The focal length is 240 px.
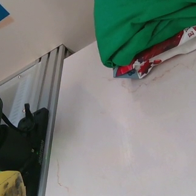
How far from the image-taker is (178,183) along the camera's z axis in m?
0.234

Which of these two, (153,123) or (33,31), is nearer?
(153,123)

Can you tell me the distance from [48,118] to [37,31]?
0.812 ft

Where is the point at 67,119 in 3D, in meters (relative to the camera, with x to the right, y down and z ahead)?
(-0.049, 0.036, 0.413)

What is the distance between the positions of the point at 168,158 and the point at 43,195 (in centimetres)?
18.6

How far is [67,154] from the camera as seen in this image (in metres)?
0.360

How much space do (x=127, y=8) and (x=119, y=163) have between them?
7.90 inches

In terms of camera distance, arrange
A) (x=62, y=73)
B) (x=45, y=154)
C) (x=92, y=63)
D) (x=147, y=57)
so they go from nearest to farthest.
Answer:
(x=147, y=57)
(x=45, y=154)
(x=92, y=63)
(x=62, y=73)

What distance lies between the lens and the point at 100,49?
33.5 cm

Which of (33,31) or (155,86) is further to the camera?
(33,31)

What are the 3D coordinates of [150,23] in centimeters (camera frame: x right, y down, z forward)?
(6.7, -9.5, 29.7)

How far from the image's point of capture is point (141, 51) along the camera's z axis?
0.323 metres

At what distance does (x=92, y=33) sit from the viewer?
589 millimetres

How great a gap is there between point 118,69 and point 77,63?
0.187 meters

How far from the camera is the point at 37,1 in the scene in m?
0.539

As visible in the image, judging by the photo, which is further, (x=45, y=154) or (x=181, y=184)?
(x=45, y=154)

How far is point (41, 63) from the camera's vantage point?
24.22 inches

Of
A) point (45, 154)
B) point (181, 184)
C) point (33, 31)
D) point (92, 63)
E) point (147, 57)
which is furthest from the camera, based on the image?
point (33, 31)

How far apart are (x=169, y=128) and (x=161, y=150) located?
0.098 ft

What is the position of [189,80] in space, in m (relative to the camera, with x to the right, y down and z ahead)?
(0.123, -0.024, 0.306)

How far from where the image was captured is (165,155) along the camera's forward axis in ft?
0.860

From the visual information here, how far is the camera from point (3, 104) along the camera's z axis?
23.49 inches
